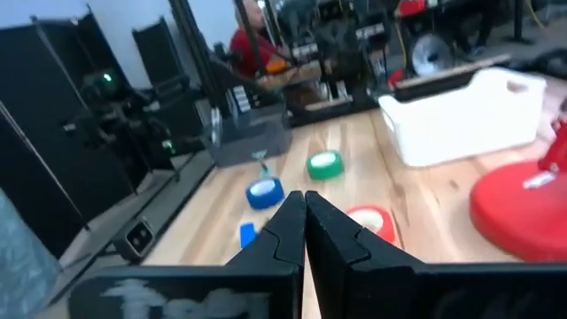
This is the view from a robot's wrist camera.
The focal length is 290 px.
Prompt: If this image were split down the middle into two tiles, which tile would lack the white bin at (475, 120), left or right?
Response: left

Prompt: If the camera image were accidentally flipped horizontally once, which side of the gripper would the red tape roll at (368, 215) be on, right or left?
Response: left

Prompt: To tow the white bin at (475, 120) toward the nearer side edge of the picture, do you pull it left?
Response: no

